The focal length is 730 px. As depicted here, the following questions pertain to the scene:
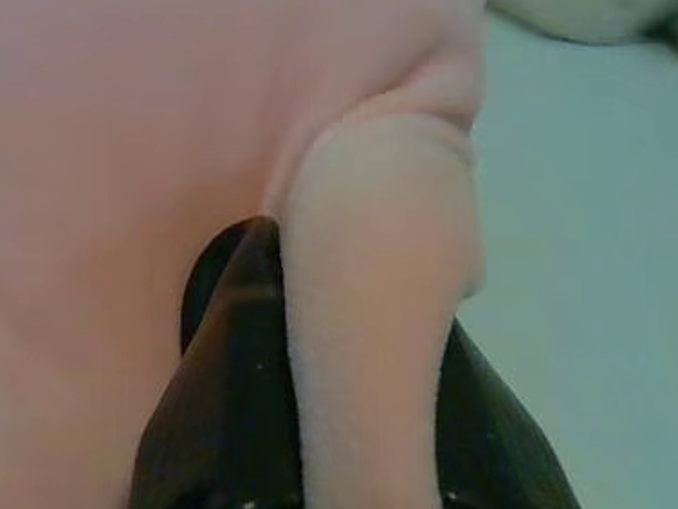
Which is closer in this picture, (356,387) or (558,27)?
(356,387)

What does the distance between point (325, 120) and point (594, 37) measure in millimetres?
905

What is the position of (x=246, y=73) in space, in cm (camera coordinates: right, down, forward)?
(-1.3, -2.6, 10.3)

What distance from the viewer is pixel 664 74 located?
36.62 inches

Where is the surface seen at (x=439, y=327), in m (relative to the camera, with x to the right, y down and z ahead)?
(0.009, 0.007, 0.070)

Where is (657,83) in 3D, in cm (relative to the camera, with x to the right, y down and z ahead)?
(37.8, -20.5, 90.6)

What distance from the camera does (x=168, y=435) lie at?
0.203ft

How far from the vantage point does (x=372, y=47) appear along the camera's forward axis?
11.1 centimetres

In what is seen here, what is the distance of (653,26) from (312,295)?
101.3 centimetres

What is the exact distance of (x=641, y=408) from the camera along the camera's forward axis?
0.465 meters

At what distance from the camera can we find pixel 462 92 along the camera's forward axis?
11.0 cm

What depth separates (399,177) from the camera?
0.271ft

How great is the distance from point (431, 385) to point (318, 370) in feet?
0.033

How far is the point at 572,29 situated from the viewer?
901mm

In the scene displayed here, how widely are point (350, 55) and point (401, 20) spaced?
0.010 meters

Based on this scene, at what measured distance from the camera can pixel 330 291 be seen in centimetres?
6.8

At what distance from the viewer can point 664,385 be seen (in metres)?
0.488

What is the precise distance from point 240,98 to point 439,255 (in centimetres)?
4.2

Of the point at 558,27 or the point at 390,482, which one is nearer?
the point at 390,482
